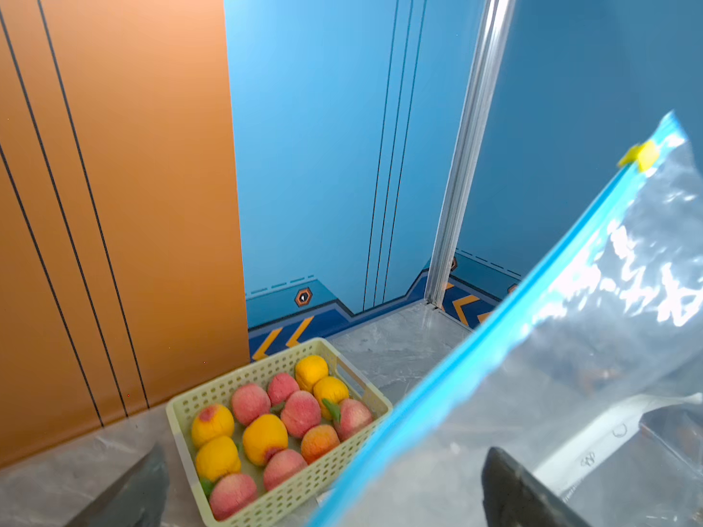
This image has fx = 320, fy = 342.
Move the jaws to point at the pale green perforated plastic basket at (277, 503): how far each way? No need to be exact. left by 66 mm and down by 333 mm
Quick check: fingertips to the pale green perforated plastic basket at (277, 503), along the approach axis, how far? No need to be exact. 187 mm
